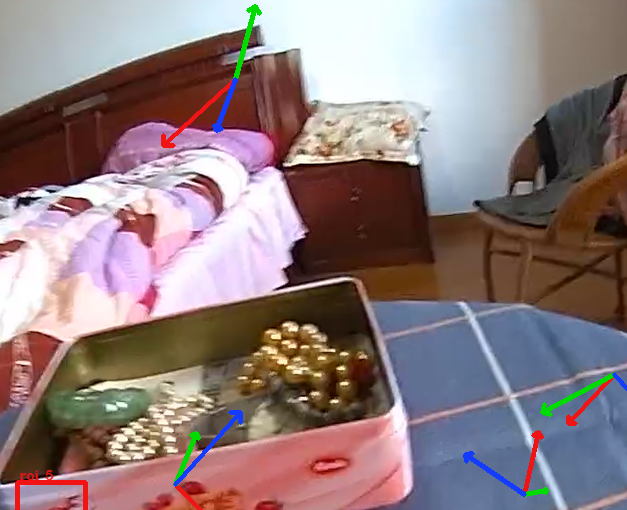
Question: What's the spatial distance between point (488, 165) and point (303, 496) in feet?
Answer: 7.8 feet.

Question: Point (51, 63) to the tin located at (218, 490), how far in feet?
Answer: 9.3 feet.

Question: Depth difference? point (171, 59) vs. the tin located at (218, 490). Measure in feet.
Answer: 7.0 feet.

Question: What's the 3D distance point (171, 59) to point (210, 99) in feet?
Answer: 1.0 feet.

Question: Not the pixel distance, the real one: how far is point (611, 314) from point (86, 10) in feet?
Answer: 8.4 feet.

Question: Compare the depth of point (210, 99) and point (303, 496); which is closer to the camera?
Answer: Point (303, 496).

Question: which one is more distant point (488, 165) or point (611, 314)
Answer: Point (488, 165).

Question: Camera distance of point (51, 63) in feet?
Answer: 8.3 feet.

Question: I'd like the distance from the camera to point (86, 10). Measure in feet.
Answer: 7.9 feet.

